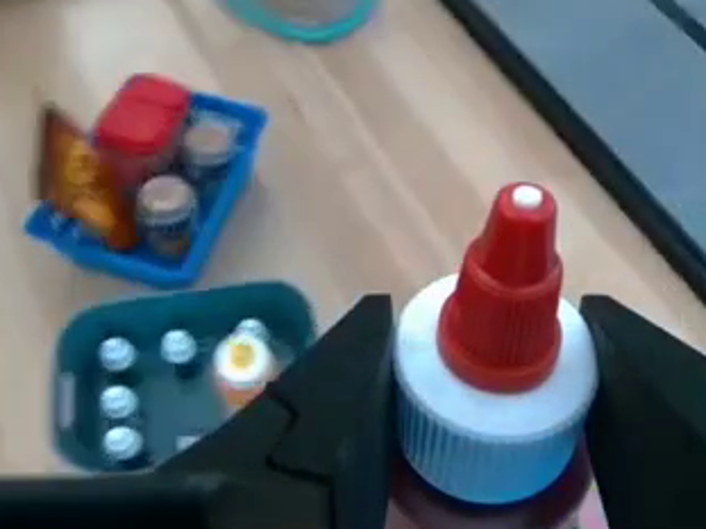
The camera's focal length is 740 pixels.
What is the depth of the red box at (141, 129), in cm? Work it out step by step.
Real size ~ 7.2 cm
Edge pixels: (114, 164), (178, 84)
Size in pixels = sqrt((178 - 114)**2 + (164 - 84)**2) = 102 px
Depth = focal length * real size / size in pixels = 740 * 7.2 / 102 = 52.2 cm
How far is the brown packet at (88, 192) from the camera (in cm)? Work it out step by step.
Real size ~ 9.2 cm
Edge pixels: (41, 145), (137, 241)
Size in pixels = sqrt((137 - 41)**2 + (241 - 145)**2) = 136 px
Depth = focal length * real size / size in pixels = 740 * 9.2 / 136 = 50.1 cm
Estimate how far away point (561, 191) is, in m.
0.623
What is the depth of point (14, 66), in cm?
62.7
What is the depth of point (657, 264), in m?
0.594
